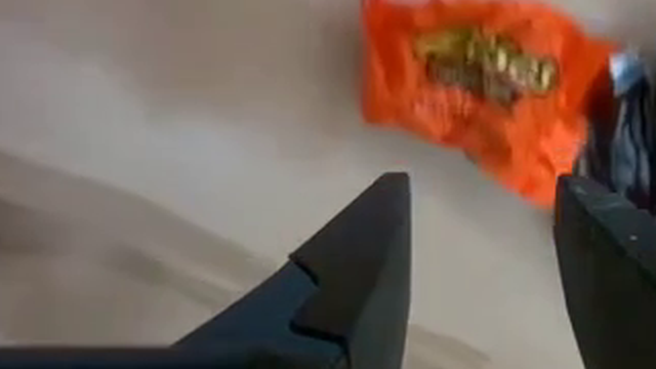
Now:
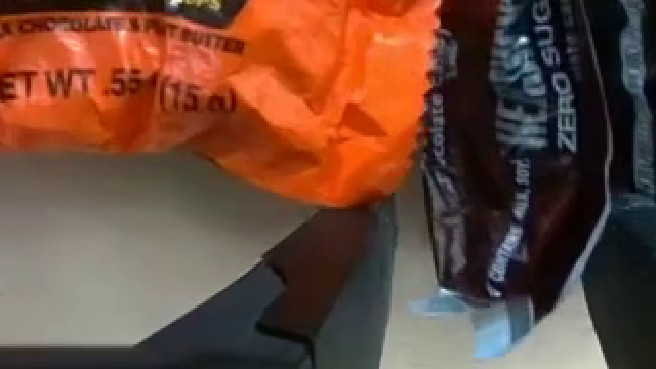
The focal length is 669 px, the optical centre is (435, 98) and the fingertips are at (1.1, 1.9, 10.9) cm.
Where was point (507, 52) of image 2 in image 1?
[619, 136]
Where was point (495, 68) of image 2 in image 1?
[612, 144]
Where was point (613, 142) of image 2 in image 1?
out of view
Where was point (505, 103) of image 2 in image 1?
[615, 160]
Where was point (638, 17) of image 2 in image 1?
out of view
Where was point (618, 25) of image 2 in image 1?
out of view
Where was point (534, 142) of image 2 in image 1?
[628, 179]
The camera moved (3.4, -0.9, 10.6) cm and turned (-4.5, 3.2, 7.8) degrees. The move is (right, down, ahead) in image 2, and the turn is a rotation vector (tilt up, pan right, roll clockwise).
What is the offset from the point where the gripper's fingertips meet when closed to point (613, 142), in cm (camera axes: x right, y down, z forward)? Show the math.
Match in image 1: out of view, so can't triangulate
Estimated depth ≈ 9.6 cm
Right of the camera = (x − centre x) × depth / focal length = (613 − 435) × 9.6 / 669 = 2.6 cm
Down from the camera = (y − centre y) × depth / focal length = (142 − 98) × 9.6 / 669 = 0.6 cm
Offset = (right, down, depth) − fingertips = (2.6, 0.6, 9.6) − (1.1, 1.9, 10.9) = (1.5, -1.3, -1.3) cm
Would closing now pinch that exact spot? maybe
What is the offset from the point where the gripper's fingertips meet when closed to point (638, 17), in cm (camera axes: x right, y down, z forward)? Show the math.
Match in image 1: out of view, so can't triangulate
Estimated depth ≈ 8.9 cm
Right of the camera = (x − centre x) × depth / focal length = (638 − 435) × 8.9 / 669 = 2.7 cm
Down from the camera = (y − centre y) × depth / focal length = (17 − 98) × 8.9 / 669 = -1.1 cm
Offset = (right, down, depth) − fingertips = (2.7, -1.1, 8.9) − (1.1, 1.9, 10.9) = (1.6, -3.0, -2.0) cm
Would closing now pinch that exact spot? no
